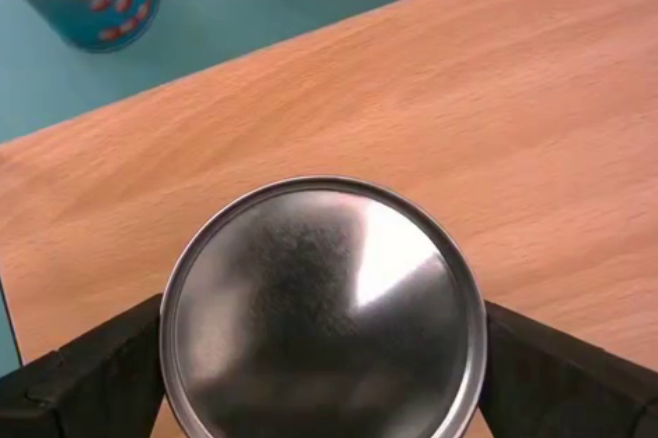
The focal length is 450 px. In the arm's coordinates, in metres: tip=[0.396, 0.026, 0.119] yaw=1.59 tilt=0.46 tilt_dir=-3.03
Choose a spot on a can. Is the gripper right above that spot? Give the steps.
Can: at (323, 326)
Spot straight below the gripper: (316, 313)
Offset right in the picture ≈ 0.001 m
Offset up in the picture ≈ -0.001 m
Picture right, in the arm's axes = (cos(yaw), sin(yaw)) = (cos(1.59), sin(1.59)) = (-0.019, 1.000)
Picture up, in the arm's axes = (-sin(yaw), cos(yaw)) = (-1.000, -0.019)
Move = offset right × picture right + offset up × picture up = 0.001 × (-0.019, 1.000) + (-0.001) × (-1.000, -0.019) = (0.001, 0.001) m
New position = tip + move = (0.396, 0.026) + (0.001, 0.001) = (0.397, 0.027) m
Length of the move = √(0.001² + 0.001²) = 0.001 m
Lined up (within 0.02 m)? 0.001 < 0.02, so yes
